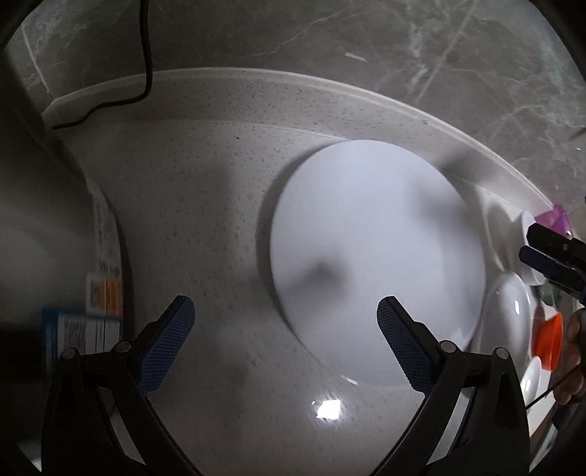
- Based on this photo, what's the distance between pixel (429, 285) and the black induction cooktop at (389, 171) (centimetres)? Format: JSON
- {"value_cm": null}
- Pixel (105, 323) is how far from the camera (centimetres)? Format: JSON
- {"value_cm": 10.2}
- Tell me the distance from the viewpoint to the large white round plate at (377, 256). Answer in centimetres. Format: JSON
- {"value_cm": 21.1}
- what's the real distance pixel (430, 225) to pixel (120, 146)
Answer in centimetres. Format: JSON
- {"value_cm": 40.6}
